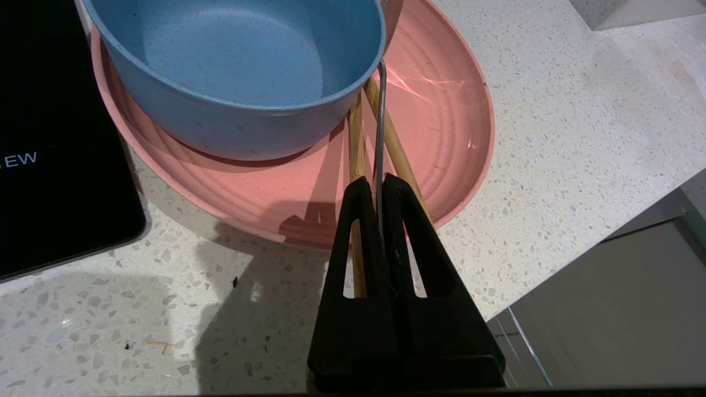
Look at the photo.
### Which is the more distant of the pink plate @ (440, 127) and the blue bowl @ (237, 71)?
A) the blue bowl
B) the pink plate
B

